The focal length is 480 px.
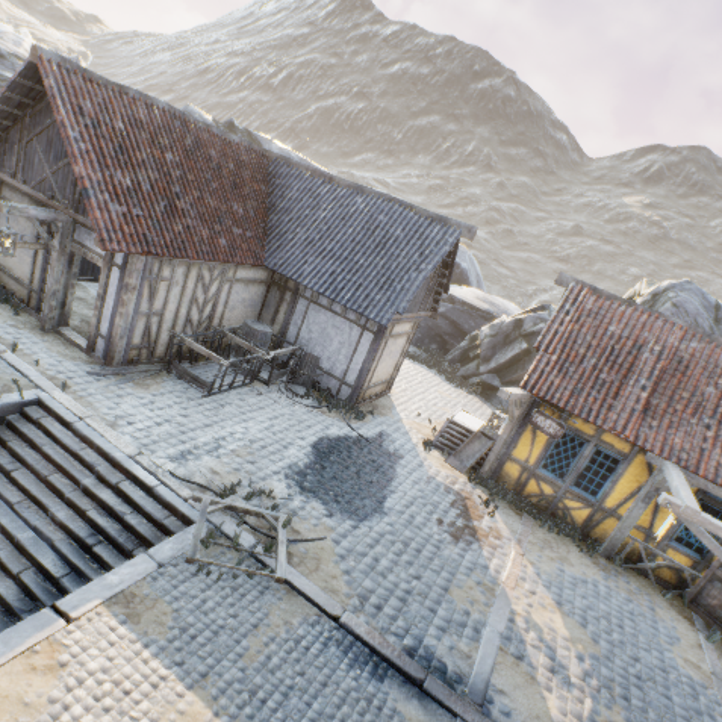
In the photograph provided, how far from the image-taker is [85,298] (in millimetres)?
14700

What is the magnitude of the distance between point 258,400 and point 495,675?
8235 mm

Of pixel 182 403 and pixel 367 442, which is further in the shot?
pixel 367 442

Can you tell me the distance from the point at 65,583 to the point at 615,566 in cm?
1191

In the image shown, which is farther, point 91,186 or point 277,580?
point 91,186

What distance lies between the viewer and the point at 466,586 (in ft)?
29.6

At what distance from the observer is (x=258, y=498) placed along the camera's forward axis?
891 centimetres

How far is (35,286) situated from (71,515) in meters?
7.13

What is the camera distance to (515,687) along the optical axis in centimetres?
724

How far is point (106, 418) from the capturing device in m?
9.47

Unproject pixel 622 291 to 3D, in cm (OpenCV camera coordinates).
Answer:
(3381, -888, 6484)

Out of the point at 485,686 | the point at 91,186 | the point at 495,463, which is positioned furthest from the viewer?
the point at 495,463

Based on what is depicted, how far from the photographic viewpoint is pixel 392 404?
16.5 metres

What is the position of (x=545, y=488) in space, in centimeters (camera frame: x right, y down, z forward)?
(485, 338, 1289)

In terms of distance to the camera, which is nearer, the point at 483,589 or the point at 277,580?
the point at 277,580

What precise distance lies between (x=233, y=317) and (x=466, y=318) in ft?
49.1

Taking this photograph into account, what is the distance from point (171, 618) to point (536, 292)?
5645cm

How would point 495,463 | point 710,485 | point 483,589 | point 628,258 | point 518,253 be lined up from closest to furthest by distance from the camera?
point 483,589
point 710,485
point 495,463
point 518,253
point 628,258

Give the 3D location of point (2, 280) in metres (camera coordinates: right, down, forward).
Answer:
(-9.68, -2.15, 12.72)

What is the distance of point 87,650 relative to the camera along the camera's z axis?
5.30 m

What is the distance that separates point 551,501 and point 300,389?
7.61 meters

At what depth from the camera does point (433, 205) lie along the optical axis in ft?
246

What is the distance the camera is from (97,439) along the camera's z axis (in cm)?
871
